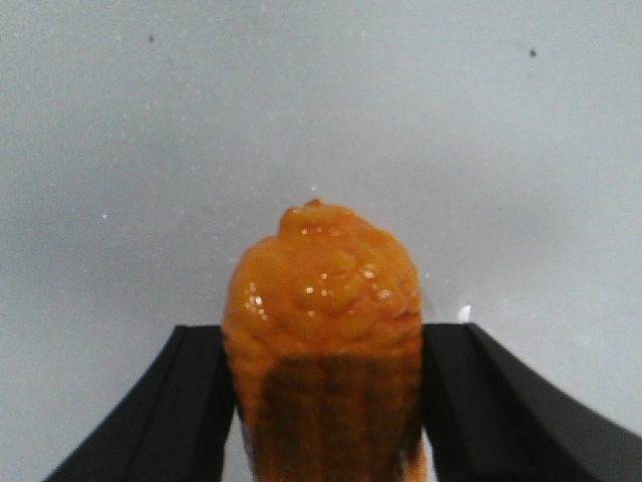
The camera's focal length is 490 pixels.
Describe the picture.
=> Two dark gripper fingers hold a glossy orange object with a bumpy top over a plain grey surface with a few dark specks.
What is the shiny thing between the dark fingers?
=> It's a glossy orange object with a rounded, bumpy top, but I can't tell exactly what it is.
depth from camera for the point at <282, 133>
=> Approximately 14 cm.
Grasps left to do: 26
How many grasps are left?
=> There are 26 grasps left to do.
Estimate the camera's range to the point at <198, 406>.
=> Approximately 9 cm.
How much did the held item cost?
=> I can't tell from the photo what it cost.
